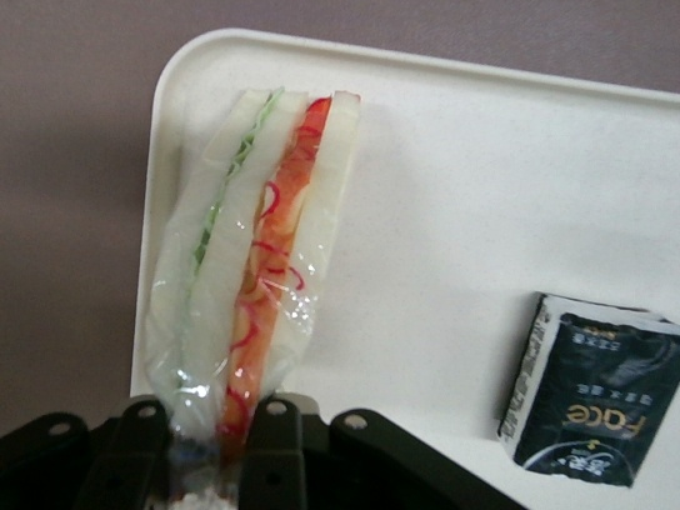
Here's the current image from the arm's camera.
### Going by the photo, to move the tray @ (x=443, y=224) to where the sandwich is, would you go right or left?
left

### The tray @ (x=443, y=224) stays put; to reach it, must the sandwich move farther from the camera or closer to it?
farther

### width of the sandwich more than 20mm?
yes

